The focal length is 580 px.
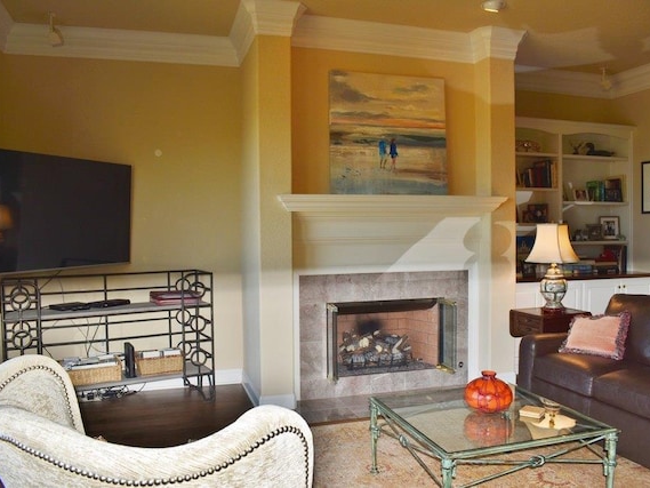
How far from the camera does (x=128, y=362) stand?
4.16 m

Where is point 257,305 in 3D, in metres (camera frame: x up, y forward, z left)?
(-0.43, 4.10, 0.47)

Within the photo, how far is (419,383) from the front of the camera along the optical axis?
15.2 ft

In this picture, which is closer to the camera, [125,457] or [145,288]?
[125,457]

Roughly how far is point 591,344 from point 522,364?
17.3 inches

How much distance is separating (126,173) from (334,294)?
180cm

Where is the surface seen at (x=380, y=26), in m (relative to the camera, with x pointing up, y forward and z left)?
(1.61, 4.34, -0.42)

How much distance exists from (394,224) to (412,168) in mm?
468

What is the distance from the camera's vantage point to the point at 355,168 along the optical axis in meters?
4.38

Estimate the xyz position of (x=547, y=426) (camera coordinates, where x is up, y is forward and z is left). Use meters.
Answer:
(-0.79, 2.52, -0.97)

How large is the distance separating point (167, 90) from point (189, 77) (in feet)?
0.66

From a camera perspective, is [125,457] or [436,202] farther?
[436,202]

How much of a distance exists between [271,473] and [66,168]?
3.33 metres

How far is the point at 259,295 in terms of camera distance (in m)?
4.04

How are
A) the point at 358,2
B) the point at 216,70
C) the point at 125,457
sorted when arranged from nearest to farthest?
the point at 125,457 → the point at 358,2 → the point at 216,70

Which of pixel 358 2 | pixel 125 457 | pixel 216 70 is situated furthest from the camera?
pixel 216 70

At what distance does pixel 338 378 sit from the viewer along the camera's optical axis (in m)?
4.41

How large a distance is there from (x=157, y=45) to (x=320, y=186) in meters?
1.65

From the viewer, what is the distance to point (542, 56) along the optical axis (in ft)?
16.5

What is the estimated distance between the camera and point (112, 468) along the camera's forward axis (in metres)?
1.12

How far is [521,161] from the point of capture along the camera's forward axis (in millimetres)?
5594

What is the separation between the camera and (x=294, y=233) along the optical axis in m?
4.18
